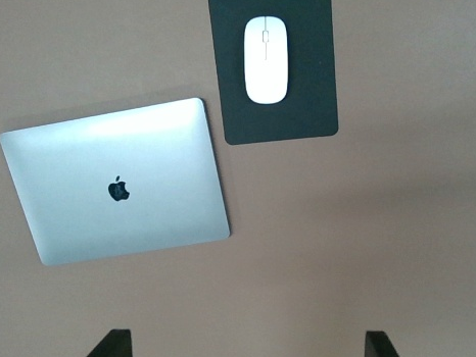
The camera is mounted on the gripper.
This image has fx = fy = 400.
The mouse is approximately 0.06 m in width.
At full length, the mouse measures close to 0.11 m.
